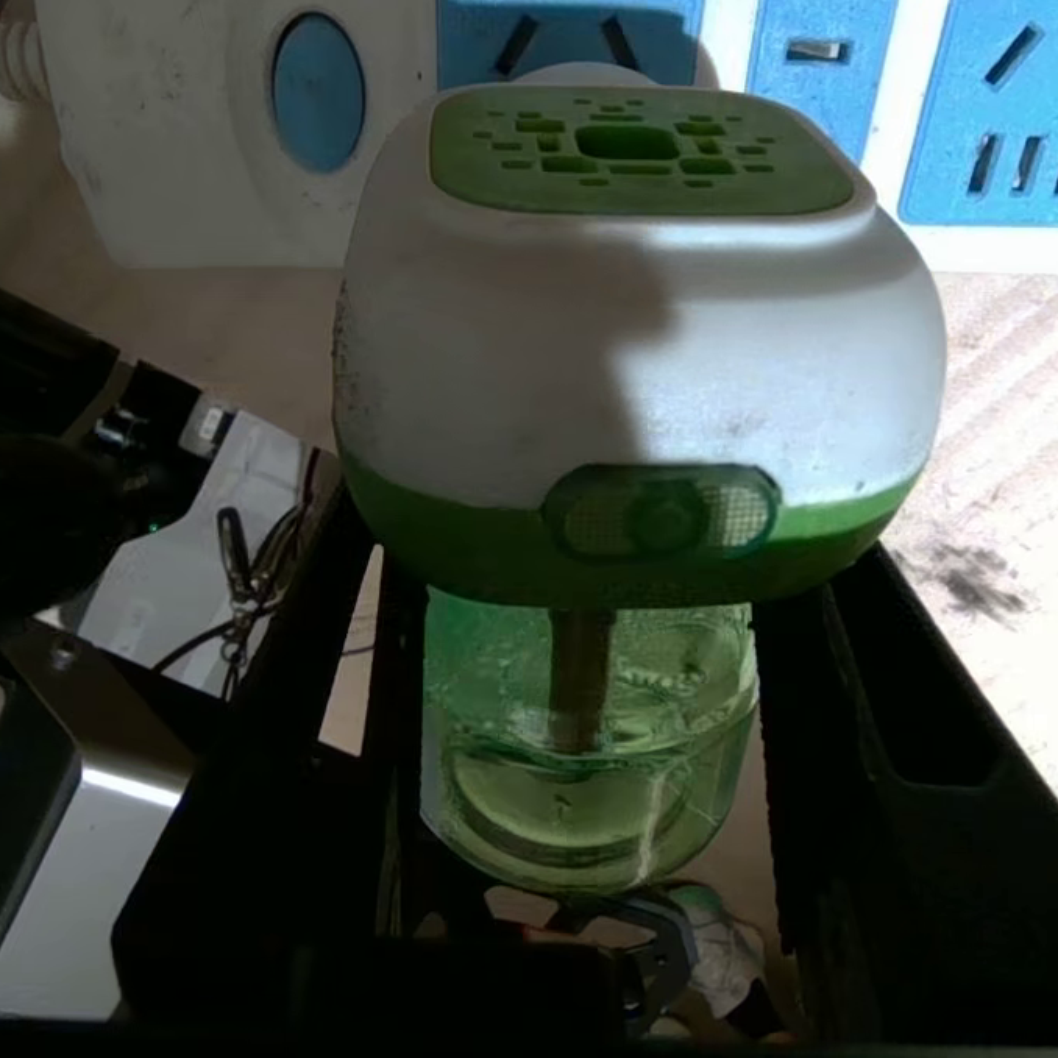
| object width the blue oval button at (314, 77) | 1.5 centimetres |
| length of the blue oval button at (314, 77) | 2.4 centimetres |
